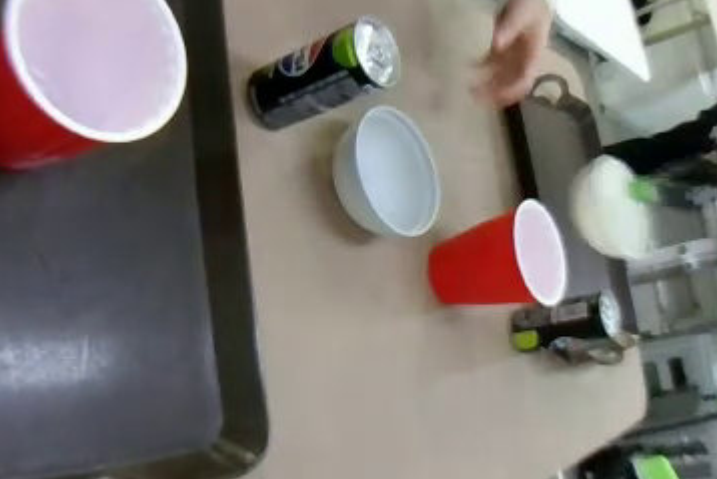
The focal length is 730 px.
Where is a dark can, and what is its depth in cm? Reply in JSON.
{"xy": [349, 65], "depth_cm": 48.1}
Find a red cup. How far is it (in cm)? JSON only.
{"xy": [505, 261], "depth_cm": 62.5}
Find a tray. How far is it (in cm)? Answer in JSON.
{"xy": [25, 331], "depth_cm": 35.6}
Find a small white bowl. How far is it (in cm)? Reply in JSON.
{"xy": [385, 155], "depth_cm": 63.3}
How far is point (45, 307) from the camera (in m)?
0.370
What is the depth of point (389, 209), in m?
0.621
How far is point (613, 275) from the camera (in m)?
1.095
